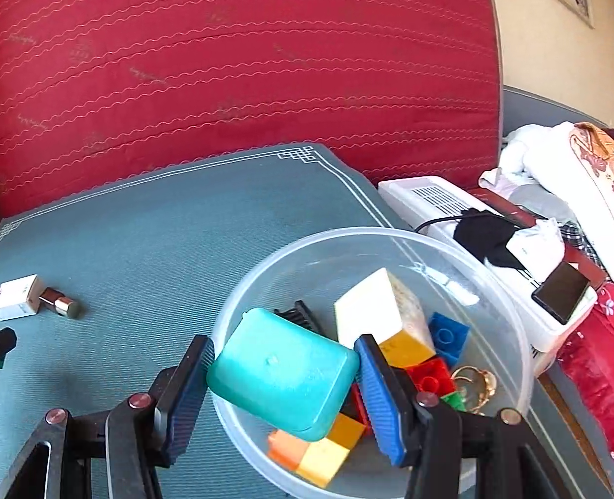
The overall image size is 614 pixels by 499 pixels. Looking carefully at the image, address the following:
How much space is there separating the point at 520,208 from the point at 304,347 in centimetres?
95.7

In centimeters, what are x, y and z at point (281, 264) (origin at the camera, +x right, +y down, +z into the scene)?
(-2.1, 1.2, 24.6)

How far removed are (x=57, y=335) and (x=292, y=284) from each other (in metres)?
0.244

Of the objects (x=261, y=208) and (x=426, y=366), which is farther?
(x=261, y=208)

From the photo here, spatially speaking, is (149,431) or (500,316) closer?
(149,431)

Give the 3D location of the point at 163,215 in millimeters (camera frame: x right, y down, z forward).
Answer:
(-201, -51, 393)

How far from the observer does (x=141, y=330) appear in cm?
23.1

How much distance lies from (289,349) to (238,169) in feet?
1.491

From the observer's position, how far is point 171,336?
22.7 cm

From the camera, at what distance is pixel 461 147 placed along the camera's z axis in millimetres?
848

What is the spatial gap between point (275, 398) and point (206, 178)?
46.0 centimetres

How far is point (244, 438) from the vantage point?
134mm

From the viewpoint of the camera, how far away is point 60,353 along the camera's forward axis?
0.201 m

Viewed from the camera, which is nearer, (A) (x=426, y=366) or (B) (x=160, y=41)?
(A) (x=426, y=366)

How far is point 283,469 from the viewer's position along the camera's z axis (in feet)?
0.404

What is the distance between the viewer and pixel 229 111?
1.975 feet

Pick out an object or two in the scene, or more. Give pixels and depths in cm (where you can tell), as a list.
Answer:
- white-and-yellow carton (382, 314): 16.8 cm
- teal plastic case (284, 373): 9.6 cm
- clear plastic bowl (461, 285)

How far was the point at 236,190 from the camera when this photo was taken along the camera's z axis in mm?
440
